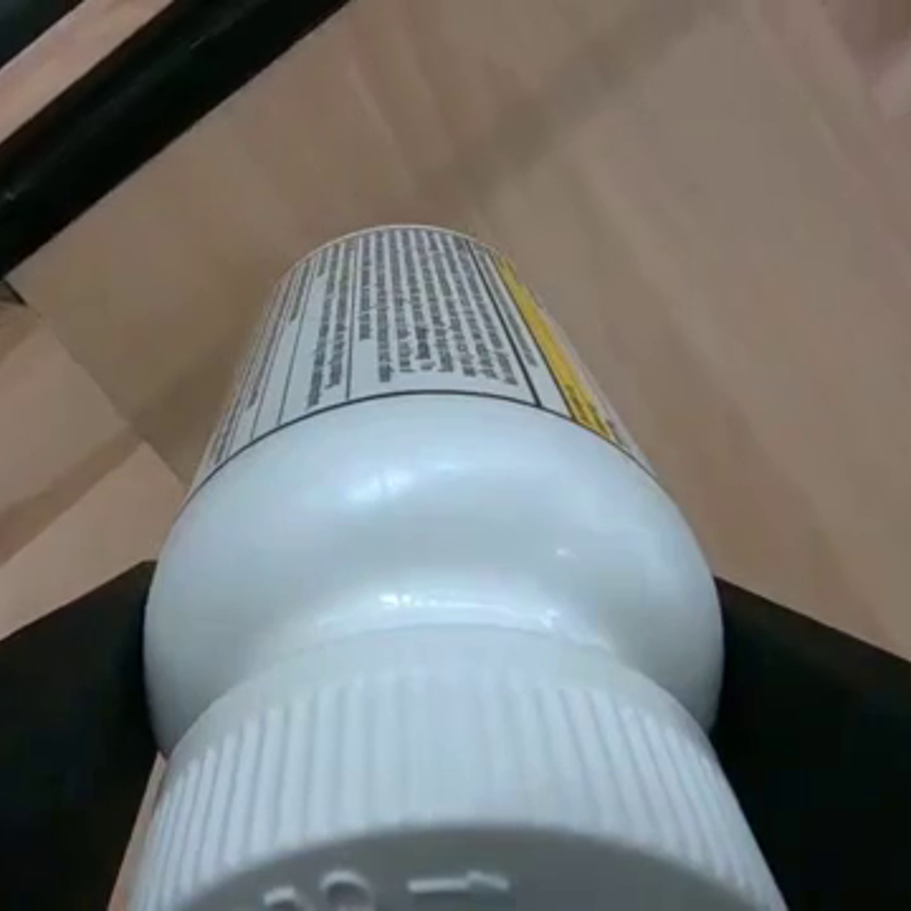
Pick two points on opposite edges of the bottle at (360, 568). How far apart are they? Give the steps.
Real size ≈ 5.9 cm
Edges: (158, 568), (707, 568)
Size in pixels = 707 − 158 = 549 px
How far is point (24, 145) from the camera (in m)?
0.31
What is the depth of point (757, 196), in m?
0.21
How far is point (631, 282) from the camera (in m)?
0.20
